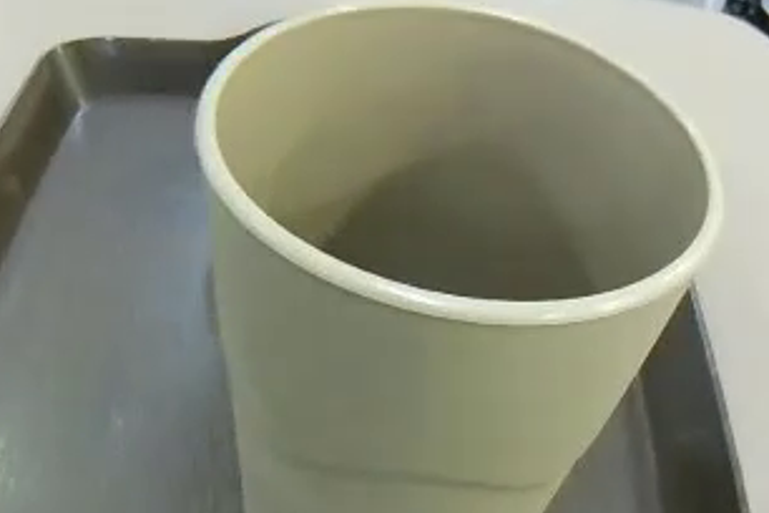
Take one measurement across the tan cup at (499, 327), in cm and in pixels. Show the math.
Actual span ≈ 7.5 cm
Edge pixels: (228, 360), (675, 307)
Span in pixels = √((675 - 228)² + (360 - 307)²) = 450 px
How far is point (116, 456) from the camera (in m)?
0.290
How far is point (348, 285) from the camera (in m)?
0.121
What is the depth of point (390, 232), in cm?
20.2
